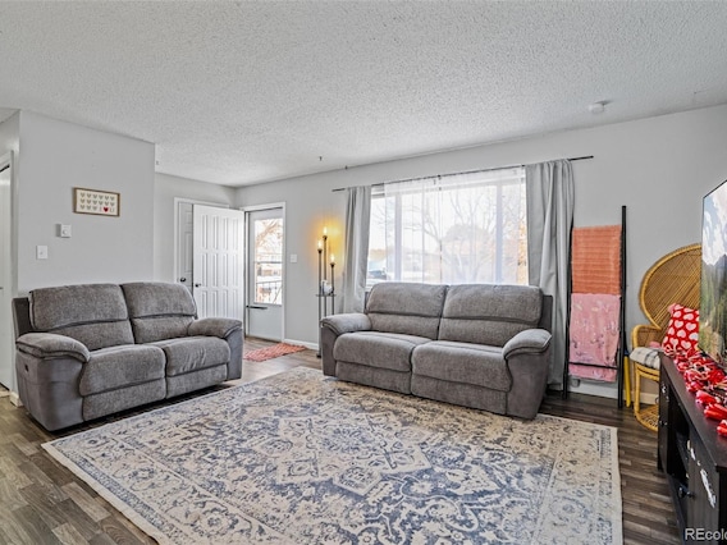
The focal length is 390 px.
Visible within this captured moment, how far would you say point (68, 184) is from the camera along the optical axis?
11.5 feet

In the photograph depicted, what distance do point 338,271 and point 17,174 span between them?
3453 millimetres

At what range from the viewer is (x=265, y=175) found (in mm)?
5773

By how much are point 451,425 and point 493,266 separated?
1.91 metres

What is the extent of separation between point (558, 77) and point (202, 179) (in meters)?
5.06

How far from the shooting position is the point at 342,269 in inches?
210

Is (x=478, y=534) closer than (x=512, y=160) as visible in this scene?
Yes

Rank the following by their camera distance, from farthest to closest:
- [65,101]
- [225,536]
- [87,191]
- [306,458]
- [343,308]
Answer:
[343,308] > [87,191] > [65,101] > [306,458] > [225,536]

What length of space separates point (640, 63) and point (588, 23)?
69cm

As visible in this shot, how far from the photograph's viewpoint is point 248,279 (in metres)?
6.63

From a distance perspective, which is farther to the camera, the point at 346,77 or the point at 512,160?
the point at 512,160

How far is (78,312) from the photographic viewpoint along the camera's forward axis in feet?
10.7

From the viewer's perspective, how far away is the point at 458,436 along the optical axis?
270 cm

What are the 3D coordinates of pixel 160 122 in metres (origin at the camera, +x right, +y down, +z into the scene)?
(-1.85, -1.37, 3.53)

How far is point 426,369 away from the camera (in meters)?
3.36

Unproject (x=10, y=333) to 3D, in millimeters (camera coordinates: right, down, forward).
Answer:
(-3070, 528, 3352)

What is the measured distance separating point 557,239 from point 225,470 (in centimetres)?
342

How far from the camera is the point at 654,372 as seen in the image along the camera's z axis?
9.87ft

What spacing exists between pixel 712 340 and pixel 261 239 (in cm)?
577

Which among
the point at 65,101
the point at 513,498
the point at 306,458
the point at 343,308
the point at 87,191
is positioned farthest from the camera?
the point at 343,308

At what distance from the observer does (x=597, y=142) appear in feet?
12.0

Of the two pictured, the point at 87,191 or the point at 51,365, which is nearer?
the point at 51,365

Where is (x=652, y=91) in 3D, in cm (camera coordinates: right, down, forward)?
(212, -133, 290)
